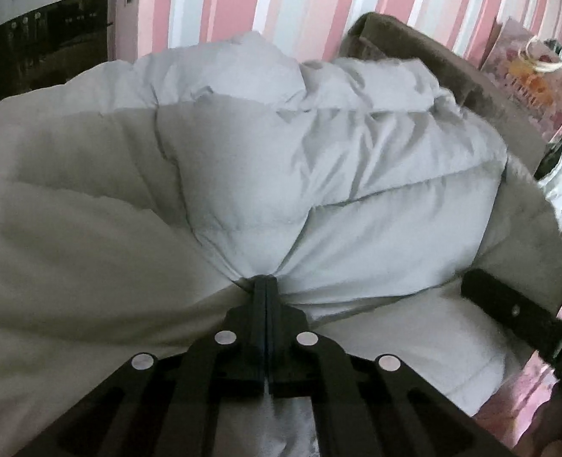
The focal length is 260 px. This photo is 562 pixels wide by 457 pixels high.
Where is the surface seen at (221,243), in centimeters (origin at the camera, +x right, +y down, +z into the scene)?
(-2.5, 0.6, 11.0)

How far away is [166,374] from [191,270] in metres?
0.050

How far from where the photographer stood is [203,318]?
98 mm

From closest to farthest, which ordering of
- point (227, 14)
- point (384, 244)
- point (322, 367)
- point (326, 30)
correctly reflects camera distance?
1. point (322, 367)
2. point (384, 244)
3. point (227, 14)
4. point (326, 30)

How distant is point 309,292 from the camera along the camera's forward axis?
0.379 feet

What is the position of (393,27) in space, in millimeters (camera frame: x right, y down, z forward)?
(315, -532, 506)

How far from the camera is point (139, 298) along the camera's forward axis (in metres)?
0.092

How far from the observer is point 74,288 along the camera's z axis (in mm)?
85

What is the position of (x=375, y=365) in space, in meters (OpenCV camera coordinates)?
(0.028, 0.039, 0.065)

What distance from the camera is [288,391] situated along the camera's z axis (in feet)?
0.203

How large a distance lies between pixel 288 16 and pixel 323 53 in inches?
6.83

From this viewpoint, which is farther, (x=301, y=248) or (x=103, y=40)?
(x=103, y=40)

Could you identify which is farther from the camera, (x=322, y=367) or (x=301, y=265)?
(x=301, y=265)

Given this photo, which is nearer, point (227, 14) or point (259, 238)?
point (259, 238)

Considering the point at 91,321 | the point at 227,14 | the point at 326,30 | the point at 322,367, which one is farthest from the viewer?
the point at 326,30

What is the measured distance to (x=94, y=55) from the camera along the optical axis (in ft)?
1.003

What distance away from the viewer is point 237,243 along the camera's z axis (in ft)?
0.362

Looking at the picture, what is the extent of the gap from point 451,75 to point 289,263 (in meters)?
0.572

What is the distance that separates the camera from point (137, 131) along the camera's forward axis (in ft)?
0.382

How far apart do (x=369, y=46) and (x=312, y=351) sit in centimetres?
79.4

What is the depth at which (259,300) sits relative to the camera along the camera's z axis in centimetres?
9.5

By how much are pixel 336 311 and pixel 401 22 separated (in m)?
0.939

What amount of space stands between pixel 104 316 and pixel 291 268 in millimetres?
83
